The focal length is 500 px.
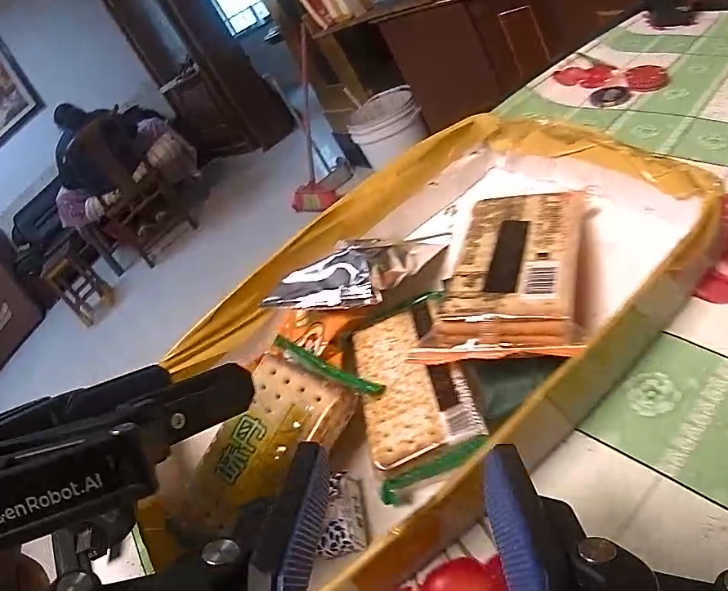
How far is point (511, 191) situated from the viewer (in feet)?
1.000

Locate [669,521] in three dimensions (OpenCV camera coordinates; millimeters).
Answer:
(100, 74, 132)

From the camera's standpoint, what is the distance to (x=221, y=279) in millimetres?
2365

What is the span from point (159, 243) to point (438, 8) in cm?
256.2

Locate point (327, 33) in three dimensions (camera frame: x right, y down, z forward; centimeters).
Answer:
(-16.0, -104.5, 180.8)

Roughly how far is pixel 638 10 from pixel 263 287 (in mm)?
563

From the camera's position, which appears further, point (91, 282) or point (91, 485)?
point (91, 282)

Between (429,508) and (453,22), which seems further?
(453,22)

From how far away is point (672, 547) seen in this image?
0.410ft

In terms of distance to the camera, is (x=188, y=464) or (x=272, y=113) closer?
(x=188, y=464)

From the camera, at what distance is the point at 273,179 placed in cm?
309.2

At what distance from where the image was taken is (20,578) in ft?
0.393

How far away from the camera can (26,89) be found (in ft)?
12.461

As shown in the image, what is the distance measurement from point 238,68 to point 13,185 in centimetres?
255.8

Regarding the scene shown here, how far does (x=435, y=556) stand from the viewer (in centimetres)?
16.3

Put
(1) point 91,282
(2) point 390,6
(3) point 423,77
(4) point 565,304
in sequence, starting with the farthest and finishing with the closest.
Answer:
(1) point 91,282
(3) point 423,77
(2) point 390,6
(4) point 565,304

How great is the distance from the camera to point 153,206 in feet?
10.504

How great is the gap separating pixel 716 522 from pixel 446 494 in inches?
3.67

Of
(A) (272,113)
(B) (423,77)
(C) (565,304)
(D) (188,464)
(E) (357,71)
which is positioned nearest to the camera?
(C) (565,304)

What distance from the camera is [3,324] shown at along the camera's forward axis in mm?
3624

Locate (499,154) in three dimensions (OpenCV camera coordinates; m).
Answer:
(0.088, -0.093, 0.314)

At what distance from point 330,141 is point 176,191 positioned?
1.327m

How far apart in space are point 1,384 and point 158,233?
1.939 meters
